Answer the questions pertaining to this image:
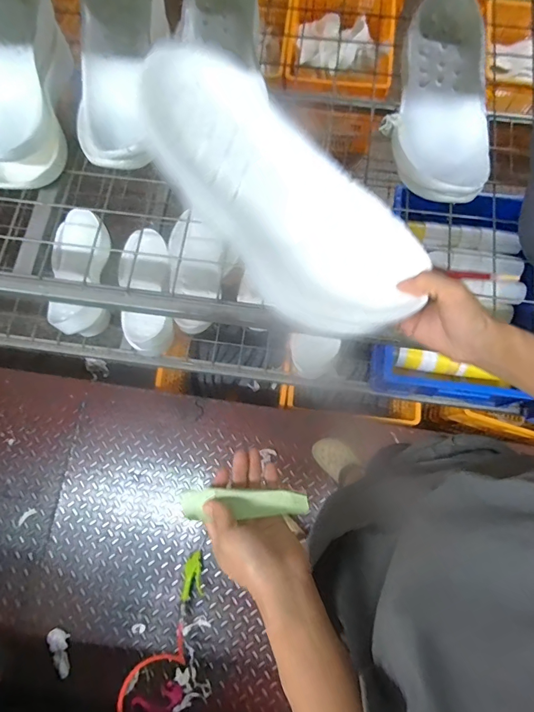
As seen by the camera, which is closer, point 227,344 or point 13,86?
point 13,86

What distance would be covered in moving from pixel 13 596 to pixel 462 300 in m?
1.390

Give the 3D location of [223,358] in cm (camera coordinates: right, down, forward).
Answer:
(-10.8, 0.7, 101.6)

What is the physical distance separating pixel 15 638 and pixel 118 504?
1.383 ft

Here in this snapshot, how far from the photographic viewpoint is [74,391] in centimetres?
130.4

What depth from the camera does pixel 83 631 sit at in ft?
3.726

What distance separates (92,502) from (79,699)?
0.485 meters

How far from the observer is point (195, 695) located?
109.9 centimetres

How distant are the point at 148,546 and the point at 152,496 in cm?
13.9

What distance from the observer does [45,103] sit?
0.606 m

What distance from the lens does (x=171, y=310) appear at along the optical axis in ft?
1.958

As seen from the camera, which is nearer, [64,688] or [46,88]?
[46,88]

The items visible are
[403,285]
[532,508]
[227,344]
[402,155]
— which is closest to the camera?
[532,508]

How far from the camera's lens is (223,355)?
1015mm

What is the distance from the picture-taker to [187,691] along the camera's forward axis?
43.21 inches

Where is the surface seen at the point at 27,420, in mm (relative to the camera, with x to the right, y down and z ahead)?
(-747, 200, 1280)

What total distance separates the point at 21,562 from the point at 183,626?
1.649 feet

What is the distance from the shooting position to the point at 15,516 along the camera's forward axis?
121.5 centimetres

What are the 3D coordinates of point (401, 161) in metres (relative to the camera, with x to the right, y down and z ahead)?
(0.190, -0.275, 0.578)

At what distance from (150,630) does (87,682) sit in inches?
7.44

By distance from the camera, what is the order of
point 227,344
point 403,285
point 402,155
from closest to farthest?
point 403,285
point 402,155
point 227,344

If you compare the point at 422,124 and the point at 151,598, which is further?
the point at 151,598

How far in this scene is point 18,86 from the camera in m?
0.605
